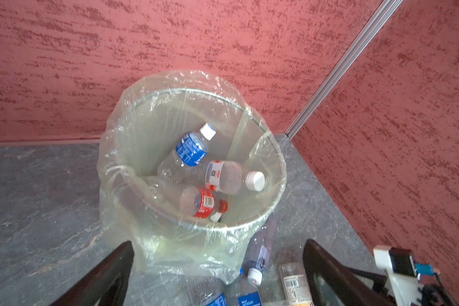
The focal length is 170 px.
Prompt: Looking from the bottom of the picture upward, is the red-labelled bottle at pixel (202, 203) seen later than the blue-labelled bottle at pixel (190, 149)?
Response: no

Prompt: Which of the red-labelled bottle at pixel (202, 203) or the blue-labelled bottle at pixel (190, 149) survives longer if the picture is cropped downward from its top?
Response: the red-labelled bottle

